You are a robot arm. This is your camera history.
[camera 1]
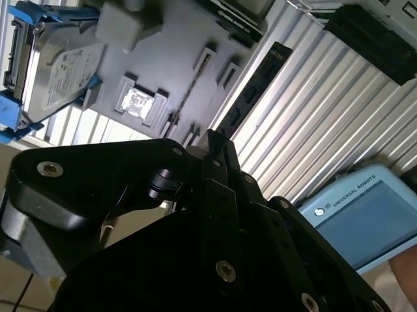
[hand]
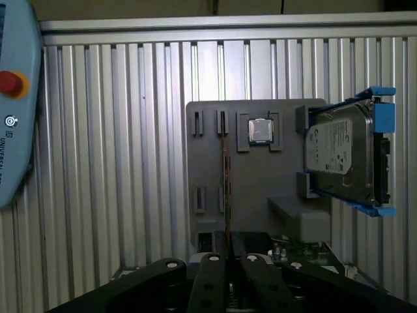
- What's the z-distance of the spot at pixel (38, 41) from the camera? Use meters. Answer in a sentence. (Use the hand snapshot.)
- The spot at pixel (38, 41) appears at a camera distance of 0.350 m.
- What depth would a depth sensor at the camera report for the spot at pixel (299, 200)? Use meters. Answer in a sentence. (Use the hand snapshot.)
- The spot at pixel (299, 200) sits 0.379 m from the camera.
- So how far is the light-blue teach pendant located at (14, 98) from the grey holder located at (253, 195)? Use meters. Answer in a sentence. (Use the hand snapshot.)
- The segment joining the light-blue teach pendant located at (14, 98) and the grey holder located at (253, 195) has a length of 0.358 m.
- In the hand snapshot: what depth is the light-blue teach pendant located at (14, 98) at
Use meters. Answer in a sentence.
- The distance from the camera to the light-blue teach pendant located at (14, 98) is 0.344 m.
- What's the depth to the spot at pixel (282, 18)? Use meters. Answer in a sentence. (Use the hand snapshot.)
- Seen from the camera, the spot at pixel (282, 18) lies at a depth of 0.376 m.
